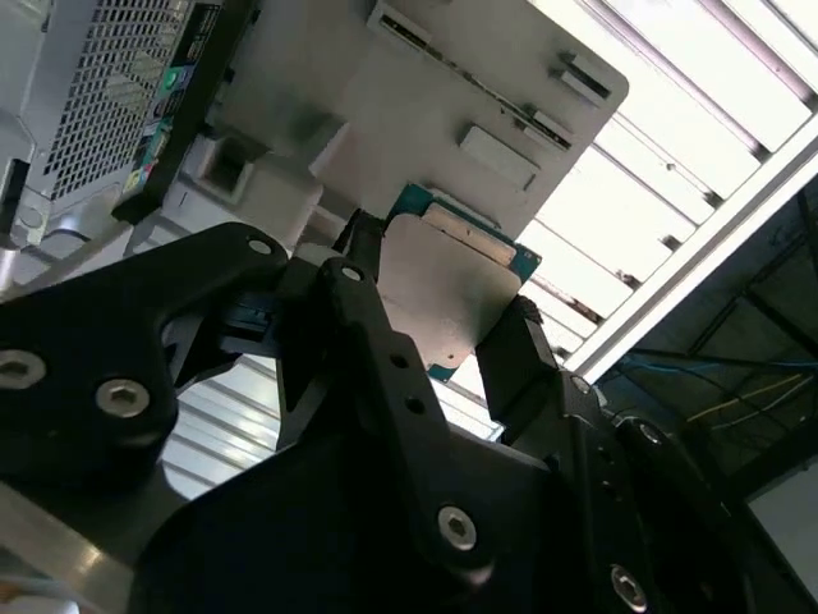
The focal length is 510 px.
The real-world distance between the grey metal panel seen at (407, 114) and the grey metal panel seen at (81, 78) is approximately 19 centimetres.
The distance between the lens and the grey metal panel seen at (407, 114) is 33 centimetres.
